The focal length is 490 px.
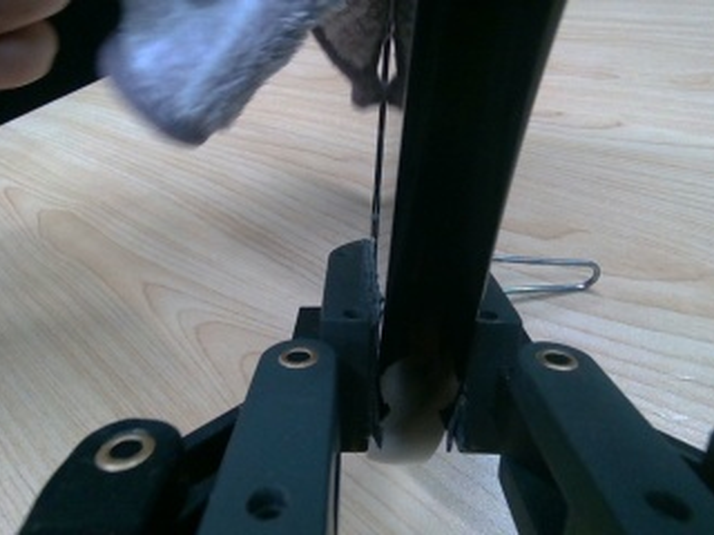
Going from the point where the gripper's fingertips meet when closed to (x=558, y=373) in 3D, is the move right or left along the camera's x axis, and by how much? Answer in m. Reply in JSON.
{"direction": "right", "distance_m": 0.020}

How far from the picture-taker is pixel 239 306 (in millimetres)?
208

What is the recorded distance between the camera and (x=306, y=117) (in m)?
0.335

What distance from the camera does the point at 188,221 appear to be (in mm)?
264

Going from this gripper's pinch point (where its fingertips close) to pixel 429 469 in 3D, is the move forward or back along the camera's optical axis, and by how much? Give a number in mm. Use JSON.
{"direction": "forward", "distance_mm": 31}

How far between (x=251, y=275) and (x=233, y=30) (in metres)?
0.124

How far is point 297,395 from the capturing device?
6.5cm

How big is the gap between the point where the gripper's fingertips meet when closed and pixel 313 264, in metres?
0.112

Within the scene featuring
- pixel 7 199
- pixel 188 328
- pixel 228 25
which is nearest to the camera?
pixel 228 25

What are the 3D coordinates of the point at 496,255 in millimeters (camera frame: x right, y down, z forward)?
(59, -5, 205)

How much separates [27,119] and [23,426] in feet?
1.166

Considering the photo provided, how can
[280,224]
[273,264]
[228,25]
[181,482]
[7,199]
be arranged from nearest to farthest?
[181,482] → [228,25] → [273,264] → [280,224] → [7,199]

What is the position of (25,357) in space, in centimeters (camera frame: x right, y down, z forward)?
(-14.3, 3.9, 20.8)

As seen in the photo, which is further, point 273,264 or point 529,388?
point 273,264

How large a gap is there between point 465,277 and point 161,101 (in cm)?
9.3

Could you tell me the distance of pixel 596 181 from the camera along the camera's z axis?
229mm

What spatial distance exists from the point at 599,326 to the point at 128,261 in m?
0.217

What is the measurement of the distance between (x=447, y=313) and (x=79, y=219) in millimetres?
281

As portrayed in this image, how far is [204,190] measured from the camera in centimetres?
28.6

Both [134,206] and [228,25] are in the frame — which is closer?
[228,25]

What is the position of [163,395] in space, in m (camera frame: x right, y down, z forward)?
(-0.072, 0.048, 0.180)

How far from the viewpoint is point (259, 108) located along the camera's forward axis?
35.9 cm

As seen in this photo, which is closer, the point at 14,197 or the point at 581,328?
the point at 581,328

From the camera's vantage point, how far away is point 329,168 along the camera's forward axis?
0.280 m

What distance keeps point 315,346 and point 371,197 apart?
0.183 meters

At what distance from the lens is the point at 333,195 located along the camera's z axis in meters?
0.259

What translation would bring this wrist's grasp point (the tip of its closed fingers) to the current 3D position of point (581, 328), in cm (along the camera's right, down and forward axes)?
(7.0, 1.5, 5.8)
